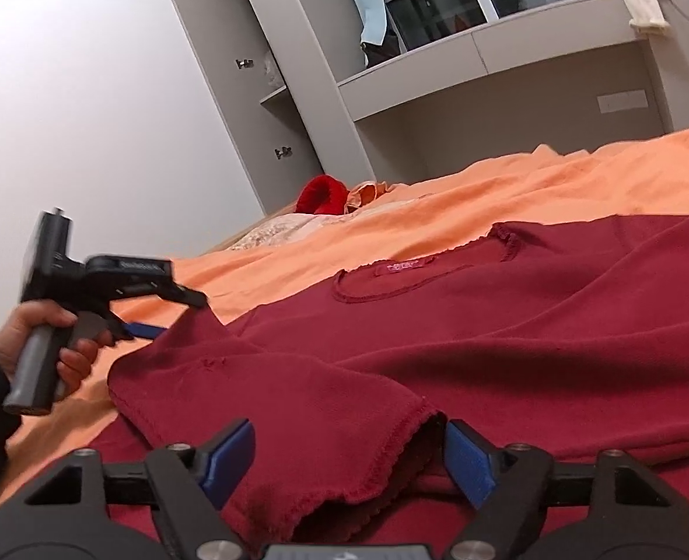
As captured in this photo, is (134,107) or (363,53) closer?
(134,107)

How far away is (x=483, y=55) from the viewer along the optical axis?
4.843 feet

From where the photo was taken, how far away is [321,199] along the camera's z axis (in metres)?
1.436

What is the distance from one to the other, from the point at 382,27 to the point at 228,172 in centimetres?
104.0

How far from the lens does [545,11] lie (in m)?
1.249

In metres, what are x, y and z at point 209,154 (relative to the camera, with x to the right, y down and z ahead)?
(-0.652, -0.618, 1.976)

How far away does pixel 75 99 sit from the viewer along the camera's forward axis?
147.6 centimetres

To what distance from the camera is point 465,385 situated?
0.195 m

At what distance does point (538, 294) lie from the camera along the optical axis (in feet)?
0.834

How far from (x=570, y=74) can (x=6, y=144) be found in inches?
96.33

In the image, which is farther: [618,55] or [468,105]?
[468,105]

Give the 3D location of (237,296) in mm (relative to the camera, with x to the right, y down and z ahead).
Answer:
(-146, 21, 581)

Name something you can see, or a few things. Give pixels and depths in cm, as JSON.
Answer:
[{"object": "built-in desk", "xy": [517, 46], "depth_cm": 138.5}]

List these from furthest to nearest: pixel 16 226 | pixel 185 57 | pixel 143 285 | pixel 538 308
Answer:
1. pixel 185 57
2. pixel 16 226
3. pixel 143 285
4. pixel 538 308

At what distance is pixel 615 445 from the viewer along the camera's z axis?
12.6 cm

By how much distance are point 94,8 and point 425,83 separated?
1.592m

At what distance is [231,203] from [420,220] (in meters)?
1.656

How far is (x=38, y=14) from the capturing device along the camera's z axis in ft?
4.213
